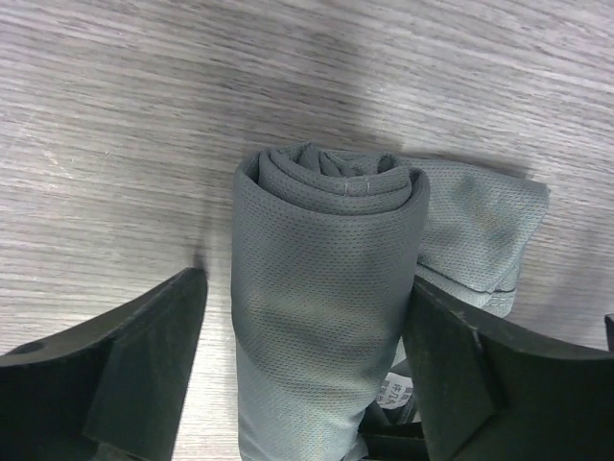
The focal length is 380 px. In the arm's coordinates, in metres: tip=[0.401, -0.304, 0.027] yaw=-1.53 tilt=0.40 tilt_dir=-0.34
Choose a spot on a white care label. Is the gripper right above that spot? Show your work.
White care label: at (395, 391)
Spot straight below the gripper: (299, 278)
Gap right in the image ≈ 0.054 m
Gap up in the image ≈ -0.084 m
Image right, in the arm's axes = (cos(yaw), sin(yaw)) = (cos(-1.53), sin(-1.53)) = (0.041, -0.999)
Image up, in the arm's axes = (-sin(yaw), cos(yaw)) = (0.999, 0.041)
Move = gap right · image right + gap up · image up = 0.054 · (0.041, -0.999) + (-0.084) · (0.999, 0.041) = (-0.082, -0.057) m
Target = tip + move = (0.401, -0.304) + (-0.082, -0.057) = (0.319, -0.361) m
Distance to move = √((-0.082)² + (-0.057)²) = 0.100 m
Lined up (within 0.02 m)? 0.100 ≥ 0.02, so no
